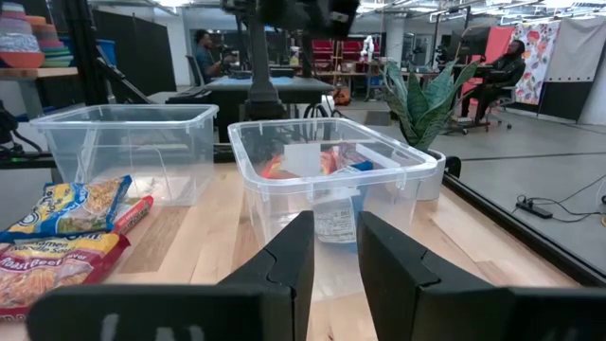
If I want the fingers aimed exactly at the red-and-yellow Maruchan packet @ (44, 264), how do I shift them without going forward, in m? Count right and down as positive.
[-0.265, +0.131]
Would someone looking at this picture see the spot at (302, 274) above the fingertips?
no
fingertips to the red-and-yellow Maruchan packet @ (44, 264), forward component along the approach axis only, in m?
0.151
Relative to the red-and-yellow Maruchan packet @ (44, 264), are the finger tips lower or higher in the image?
higher
